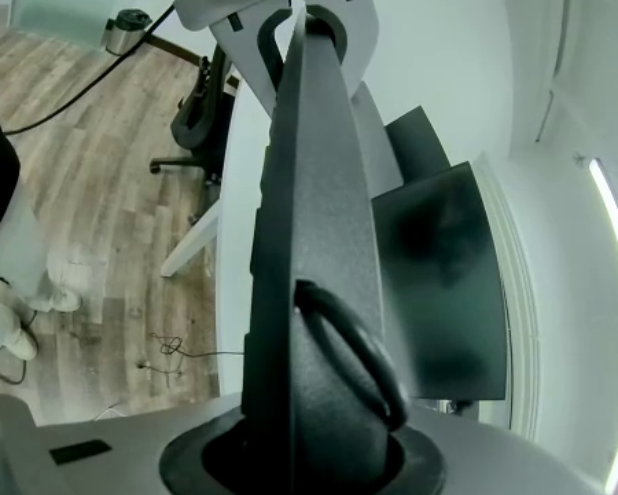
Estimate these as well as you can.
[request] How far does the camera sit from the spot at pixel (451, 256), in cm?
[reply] 45.8 cm or so.
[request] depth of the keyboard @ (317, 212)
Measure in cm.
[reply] Looks like 7.7 cm.
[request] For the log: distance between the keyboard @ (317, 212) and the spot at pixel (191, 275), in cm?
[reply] Roughly 117.5 cm in a straight line.
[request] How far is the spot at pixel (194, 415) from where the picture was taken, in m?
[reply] I'd say 0.056 m.
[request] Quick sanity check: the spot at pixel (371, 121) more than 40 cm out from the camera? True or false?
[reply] true
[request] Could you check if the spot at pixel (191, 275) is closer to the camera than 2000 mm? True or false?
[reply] true
